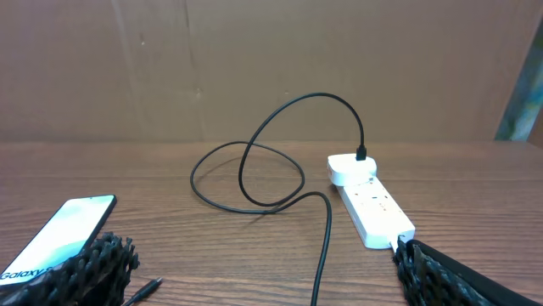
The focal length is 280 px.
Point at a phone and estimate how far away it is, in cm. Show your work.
Position in the image: (70, 229)
Edges: (25, 282), (101, 195)
Size in pixels = √((101 − 25)² + (282 − 195)²) = 116 px
Actual size ≈ 14.9 cm
Distance from the camera = focal length × actual size / size in pixels = 280 × 14.9 / 116 = 36.0 cm
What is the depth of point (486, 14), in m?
0.503
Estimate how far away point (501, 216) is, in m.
0.380
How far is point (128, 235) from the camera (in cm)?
36.4
